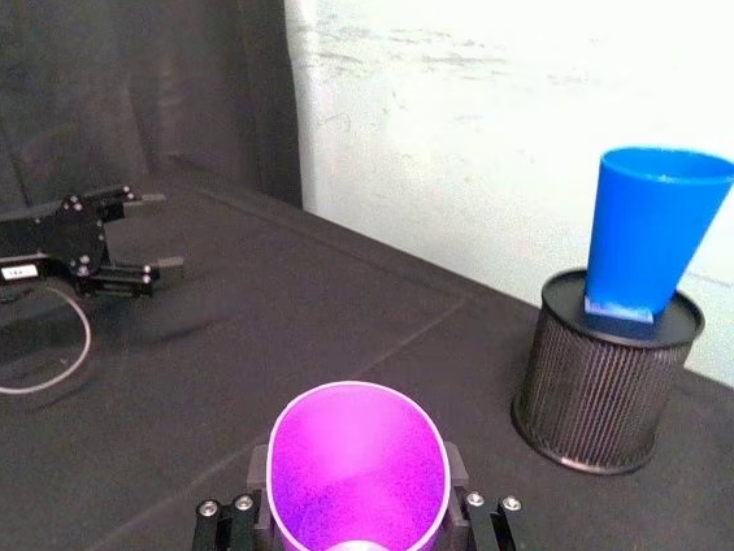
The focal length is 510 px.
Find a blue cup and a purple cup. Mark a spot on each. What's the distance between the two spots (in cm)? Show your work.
Blue cup: pixel (660, 198), depth ≈ 24.6 cm
Purple cup: pixel (357, 461), depth ≈ 17.0 cm
Difference across the image ≈ 18.5 cm
Depth difference = 24.6 - 17.0 = 7.6 cm
Total distance = √(difference across the image² + depth difference²) = √(18.5² + 7.6²) = 20.0 cm
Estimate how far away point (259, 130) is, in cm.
96.0
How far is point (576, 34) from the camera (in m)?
0.602
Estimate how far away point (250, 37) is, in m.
0.876
